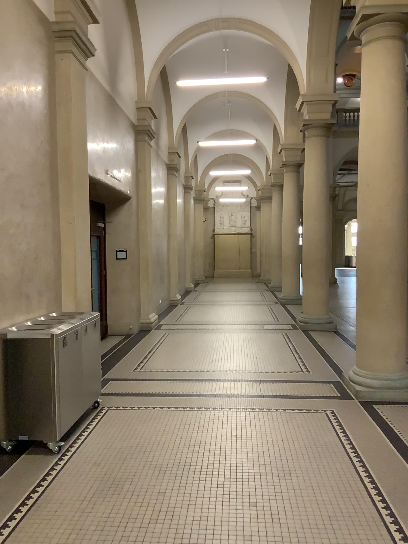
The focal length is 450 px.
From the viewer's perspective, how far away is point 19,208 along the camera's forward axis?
13.9 ft

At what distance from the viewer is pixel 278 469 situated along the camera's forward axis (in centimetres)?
336

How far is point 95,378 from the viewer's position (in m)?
4.51

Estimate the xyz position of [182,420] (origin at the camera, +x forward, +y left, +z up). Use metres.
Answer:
(4.32, 0.19, -1.48)

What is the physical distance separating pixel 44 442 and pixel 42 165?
2.80 m

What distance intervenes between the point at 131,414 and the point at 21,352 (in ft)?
4.39

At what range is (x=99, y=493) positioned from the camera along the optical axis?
307cm

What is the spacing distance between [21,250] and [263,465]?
2.87m

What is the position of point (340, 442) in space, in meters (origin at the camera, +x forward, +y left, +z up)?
(3.79, -1.15, -1.47)

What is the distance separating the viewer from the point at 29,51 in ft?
14.4

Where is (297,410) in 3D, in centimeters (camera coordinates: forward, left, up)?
(453, -95, -144)

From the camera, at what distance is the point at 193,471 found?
3342 millimetres

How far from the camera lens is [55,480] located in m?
3.25

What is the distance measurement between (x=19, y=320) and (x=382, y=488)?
10.9 ft

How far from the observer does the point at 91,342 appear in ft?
14.4

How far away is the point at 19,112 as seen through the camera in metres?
4.17
